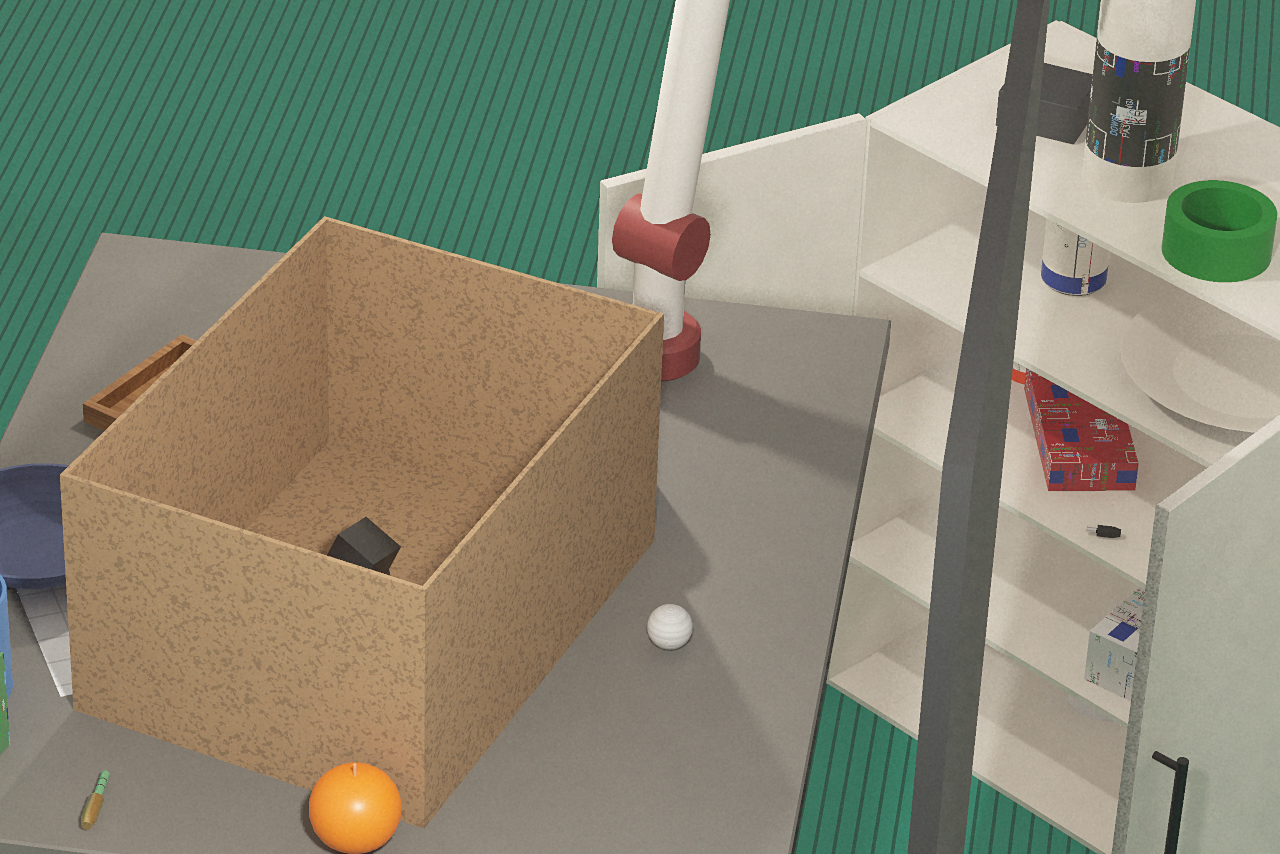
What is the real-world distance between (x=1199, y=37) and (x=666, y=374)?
2.318m

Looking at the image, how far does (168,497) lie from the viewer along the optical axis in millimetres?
3224

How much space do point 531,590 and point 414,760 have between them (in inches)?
7.02

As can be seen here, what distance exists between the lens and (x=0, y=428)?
4.862 meters

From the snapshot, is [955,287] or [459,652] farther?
[955,287]

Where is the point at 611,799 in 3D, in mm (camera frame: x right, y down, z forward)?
(-21, 277, 3117)

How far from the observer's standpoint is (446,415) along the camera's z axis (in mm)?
3404

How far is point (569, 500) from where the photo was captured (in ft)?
10.420

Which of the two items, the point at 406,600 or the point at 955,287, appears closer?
the point at 406,600

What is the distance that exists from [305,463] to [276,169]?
1.946m

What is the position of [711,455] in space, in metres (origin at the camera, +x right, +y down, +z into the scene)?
(0.059, 0.024, 3.483)

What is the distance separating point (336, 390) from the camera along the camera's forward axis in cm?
344.3

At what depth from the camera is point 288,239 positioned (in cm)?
521.4

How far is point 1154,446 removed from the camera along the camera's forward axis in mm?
4285

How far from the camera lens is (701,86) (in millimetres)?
3448

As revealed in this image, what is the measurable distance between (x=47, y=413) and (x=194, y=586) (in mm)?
493

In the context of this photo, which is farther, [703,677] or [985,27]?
[985,27]

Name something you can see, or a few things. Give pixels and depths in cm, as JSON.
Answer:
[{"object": "block", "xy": [365, 546], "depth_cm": 325.3}]
